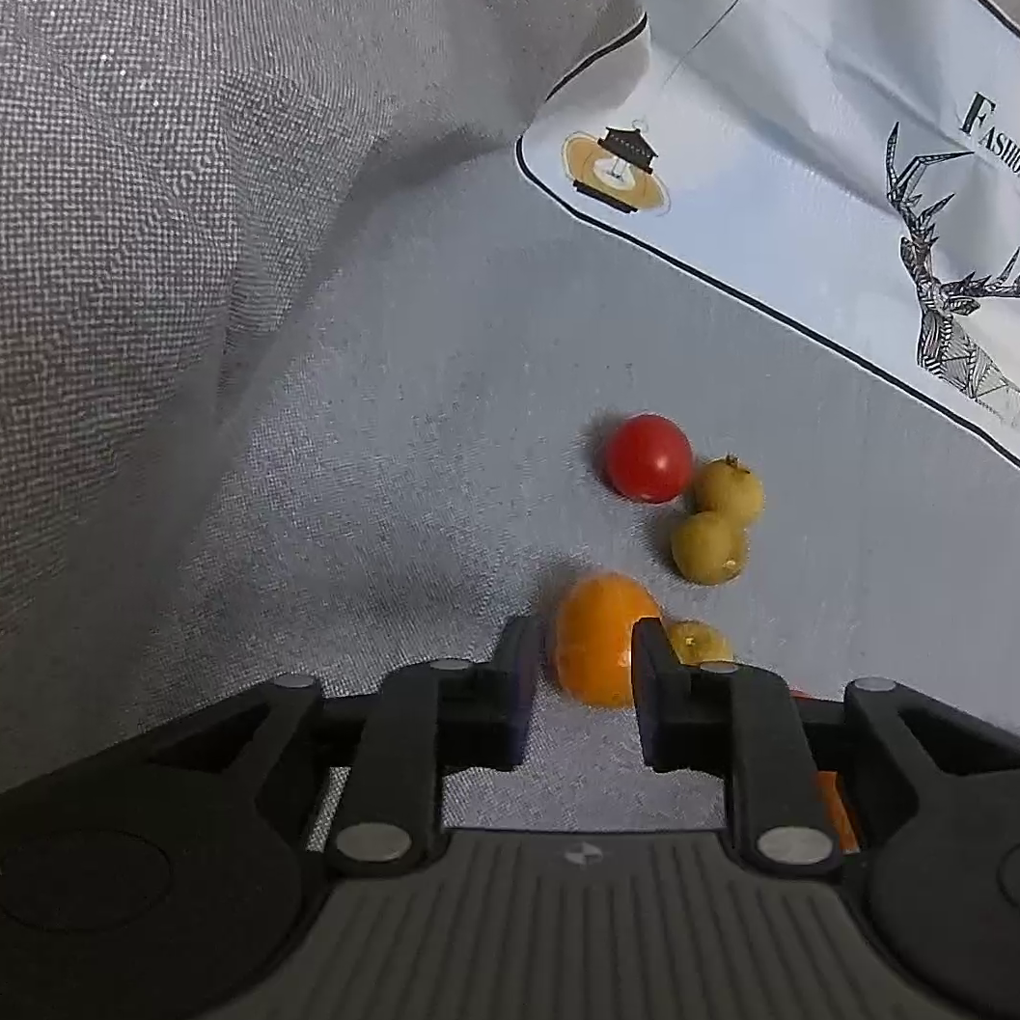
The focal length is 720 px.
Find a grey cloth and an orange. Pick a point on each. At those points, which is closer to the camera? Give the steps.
Grey cloth: pixel (257, 213), depth: about 11.3 cm
Orange: pixel (594, 622), depth: about 20.6 cm
Compare the depths: 11.3 < 20.6
Answer: grey cloth
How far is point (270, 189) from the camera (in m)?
0.115
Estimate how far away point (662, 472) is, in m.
0.254
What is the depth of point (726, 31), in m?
0.354
